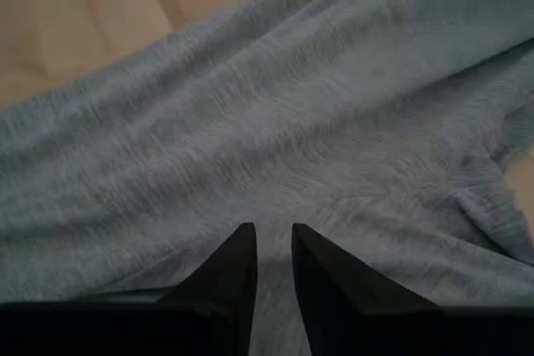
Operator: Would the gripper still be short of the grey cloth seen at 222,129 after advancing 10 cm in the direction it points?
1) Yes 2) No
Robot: 2
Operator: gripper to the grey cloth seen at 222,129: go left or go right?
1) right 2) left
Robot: 2
